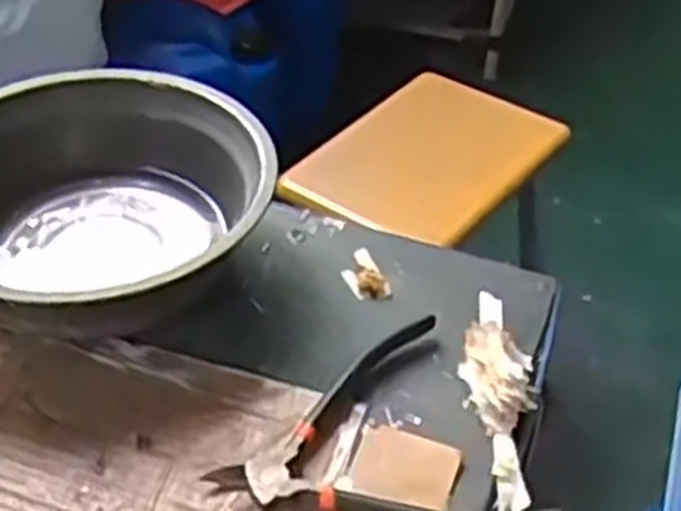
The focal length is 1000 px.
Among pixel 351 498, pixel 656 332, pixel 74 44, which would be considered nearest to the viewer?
pixel 351 498

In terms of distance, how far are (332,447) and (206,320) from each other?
3.97 inches

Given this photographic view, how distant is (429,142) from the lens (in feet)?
4.287

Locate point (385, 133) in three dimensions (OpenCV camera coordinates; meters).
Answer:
(0.059, -0.161, 1.317)

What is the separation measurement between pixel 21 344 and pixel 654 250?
4.464 ft

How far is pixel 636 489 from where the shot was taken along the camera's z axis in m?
1.345

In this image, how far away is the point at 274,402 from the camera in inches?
18.67

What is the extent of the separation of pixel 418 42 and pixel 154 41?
0.766 meters

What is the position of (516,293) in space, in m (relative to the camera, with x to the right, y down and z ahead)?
(0.093, 0.020, 0.537)

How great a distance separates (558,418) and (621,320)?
0.235 metres

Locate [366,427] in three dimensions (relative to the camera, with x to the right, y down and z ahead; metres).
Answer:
(0.012, 0.081, 0.468)

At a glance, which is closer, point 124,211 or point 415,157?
point 124,211

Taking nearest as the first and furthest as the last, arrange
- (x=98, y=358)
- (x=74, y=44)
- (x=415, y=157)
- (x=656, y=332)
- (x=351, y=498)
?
(x=351, y=498) < (x=98, y=358) < (x=74, y=44) < (x=415, y=157) < (x=656, y=332)

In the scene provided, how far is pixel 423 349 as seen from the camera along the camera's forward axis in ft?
1.665

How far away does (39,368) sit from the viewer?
18.95 inches

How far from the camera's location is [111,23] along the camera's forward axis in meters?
1.556

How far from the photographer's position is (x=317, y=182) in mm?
1374

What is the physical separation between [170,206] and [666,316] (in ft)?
4.056

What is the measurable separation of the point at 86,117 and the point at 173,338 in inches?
5.93

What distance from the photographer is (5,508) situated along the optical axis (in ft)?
1.392

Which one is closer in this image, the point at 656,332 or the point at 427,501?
the point at 427,501

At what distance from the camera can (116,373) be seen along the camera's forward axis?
481mm

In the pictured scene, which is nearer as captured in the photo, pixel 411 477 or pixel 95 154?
pixel 411 477
